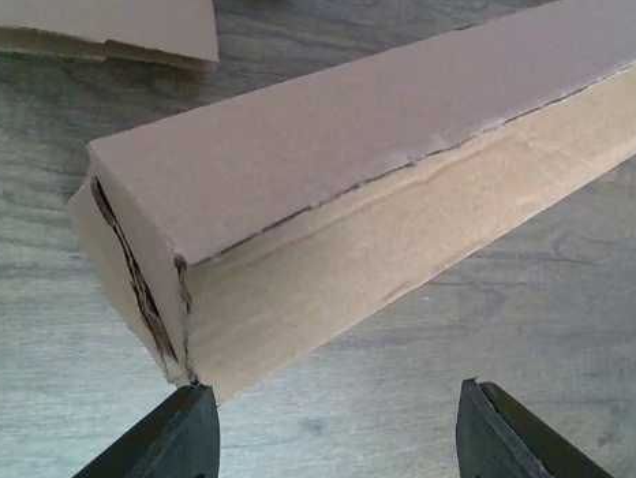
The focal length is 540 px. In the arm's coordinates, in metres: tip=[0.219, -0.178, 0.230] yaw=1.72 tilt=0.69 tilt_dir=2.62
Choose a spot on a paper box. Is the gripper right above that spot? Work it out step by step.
Paper box: pixel (250, 223)
Going straight down, the gripper lands at: (154, 319)
Gap right in the image: about -0.015 m, ignoring height (the point only appears right of the landing spot because of the viewpoint)
Gap up in the image: about 0.035 m
Image right, in the arm's axes = (cos(yaw), sin(yaw)) = (cos(1.72), sin(1.72)) = (-0.149, 0.989)
Image up, in the arm's axes = (-sin(yaw), cos(yaw)) = (-0.989, -0.149)
Move = gap right * image right + gap up * image up = -0.015 * (-0.149, 0.989) + 0.035 * (-0.989, -0.149) = (-0.032, -0.020) m
Target = tip + move = (0.219, -0.178) + (-0.032, -0.020) = (0.187, -0.198) m
Distance to move = sqrt((-0.032)^2 + (-0.020)^2) = 0.038 m
Lined up (within 0.02 m)? 0.038 >= 0.02, so no
